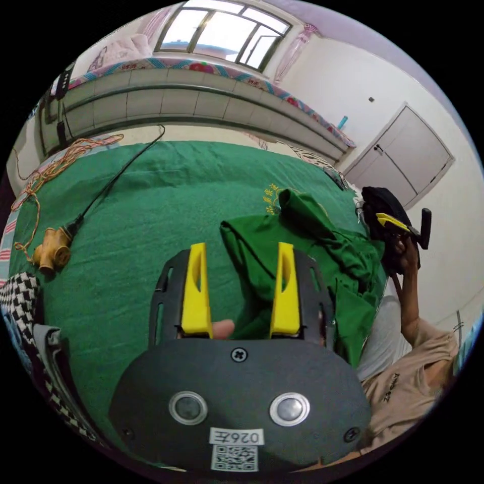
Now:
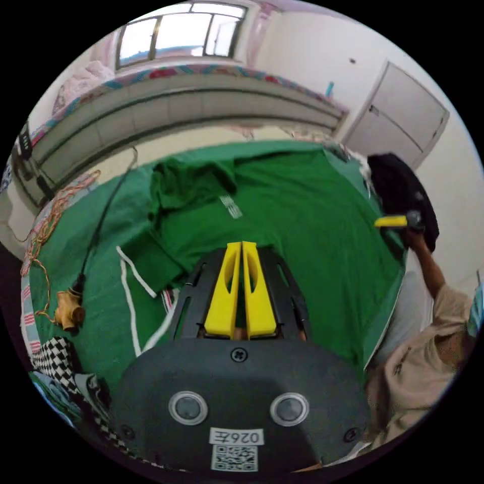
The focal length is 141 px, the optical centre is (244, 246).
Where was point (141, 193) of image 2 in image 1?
[165, 162]
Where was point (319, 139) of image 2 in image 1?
[322, 166]
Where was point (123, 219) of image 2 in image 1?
[141, 179]
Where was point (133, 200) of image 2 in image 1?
[156, 166]
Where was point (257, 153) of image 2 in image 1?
[270, 161]
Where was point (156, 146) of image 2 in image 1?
[181, 131]
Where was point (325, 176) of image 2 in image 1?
[322, 195]
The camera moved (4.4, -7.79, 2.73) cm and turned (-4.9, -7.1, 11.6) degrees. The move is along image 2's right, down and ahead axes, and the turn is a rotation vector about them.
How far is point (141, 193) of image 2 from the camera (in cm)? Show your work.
Match in image 1: (165, 162)
Lens distortion: too large to triangulate
Estimated depth ~ 31.3 cm
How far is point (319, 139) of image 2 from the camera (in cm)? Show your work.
Match in image 1: (322, 166)
Lens distortion: too large to triangulate
Estimated depth ~ 80.7 cm
